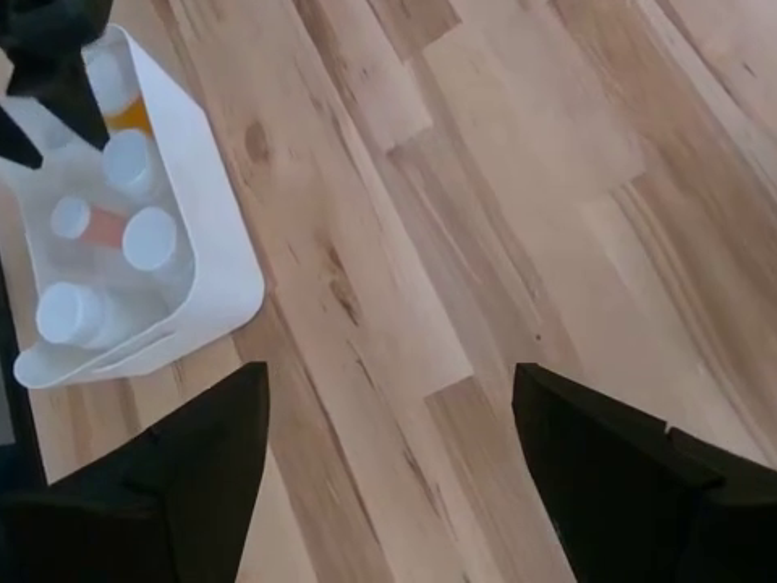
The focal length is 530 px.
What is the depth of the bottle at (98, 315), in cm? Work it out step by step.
Actual size: about 3.4 cm
Opposite edges: (93, 348), (102, 291)
Size in pixels = sqrt((102 - 93)^2 + (348 - 291)^2) = 58 px
Distance = focal length * actual size / size in pixels = 530 * 3.4 / 58 = 31.1 cm
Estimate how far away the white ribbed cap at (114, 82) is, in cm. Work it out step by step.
Actual size: about 3.9 cm
Opposite edges: (102, 50), (124, 108)
Size in pixels = sqrt((124 - 102)^2 + (108 - 50)^2) = 62 px
Distance = focal length * actual size / size in pixels = 530 * 3.9 / 62 = 33.3 cm
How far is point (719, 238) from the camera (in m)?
0.253
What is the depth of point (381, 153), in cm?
32.6
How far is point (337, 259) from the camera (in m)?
0.325
